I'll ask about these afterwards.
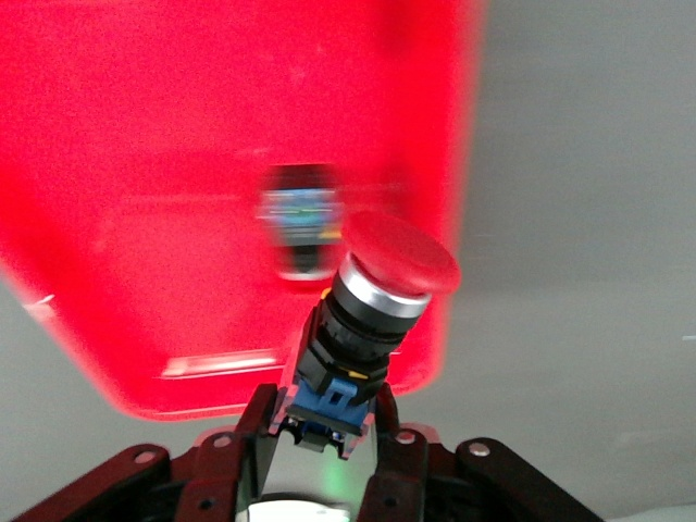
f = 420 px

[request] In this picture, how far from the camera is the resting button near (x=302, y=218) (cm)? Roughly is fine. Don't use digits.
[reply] Twenty-four centimetres
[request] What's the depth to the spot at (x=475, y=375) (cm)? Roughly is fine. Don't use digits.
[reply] Forty-one centimetres
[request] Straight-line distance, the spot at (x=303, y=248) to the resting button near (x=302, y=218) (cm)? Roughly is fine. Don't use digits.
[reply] Two centimetres
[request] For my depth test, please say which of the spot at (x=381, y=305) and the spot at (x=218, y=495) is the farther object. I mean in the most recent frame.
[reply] The spot at (x=381, y=305)
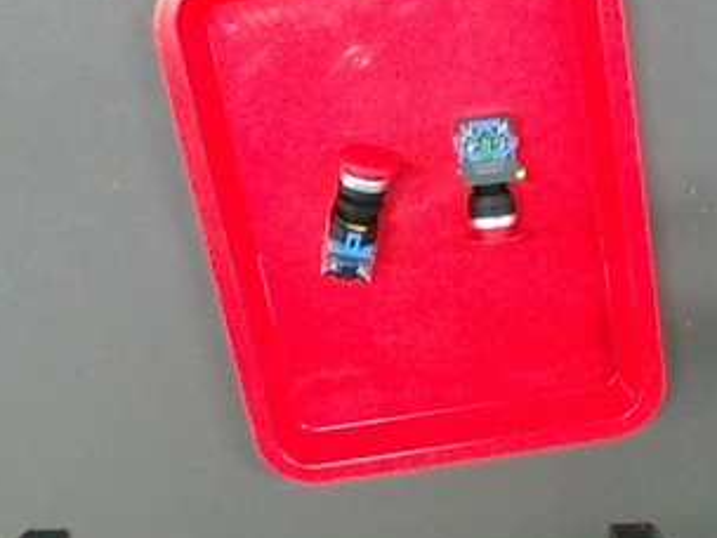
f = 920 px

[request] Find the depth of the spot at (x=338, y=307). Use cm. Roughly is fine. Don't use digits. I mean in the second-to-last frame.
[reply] Twelve centimetres
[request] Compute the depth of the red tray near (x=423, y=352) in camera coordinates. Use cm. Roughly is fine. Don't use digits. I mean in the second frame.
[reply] Sixty centimetres
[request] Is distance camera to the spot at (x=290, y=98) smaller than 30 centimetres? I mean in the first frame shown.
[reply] Yes
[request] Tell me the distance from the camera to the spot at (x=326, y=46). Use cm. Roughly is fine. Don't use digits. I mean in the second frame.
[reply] Fifty-five centimetres
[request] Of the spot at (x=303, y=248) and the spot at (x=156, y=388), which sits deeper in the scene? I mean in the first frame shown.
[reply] The spot at (x=156, y=388)
